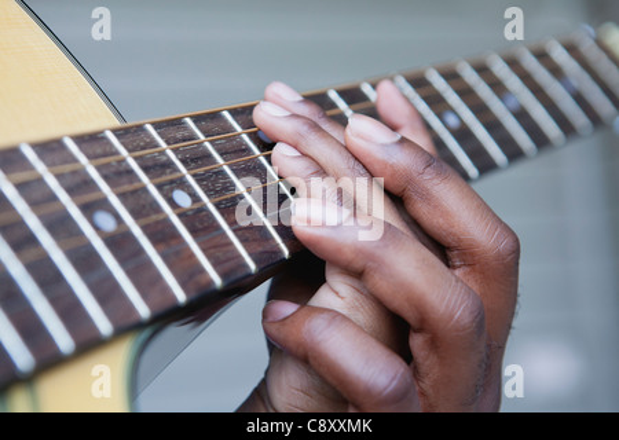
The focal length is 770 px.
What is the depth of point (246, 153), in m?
0.23
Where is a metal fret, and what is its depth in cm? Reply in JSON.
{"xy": [88, 233], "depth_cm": 18.9}
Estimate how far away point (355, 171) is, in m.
0.23
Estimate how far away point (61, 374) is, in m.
0.18
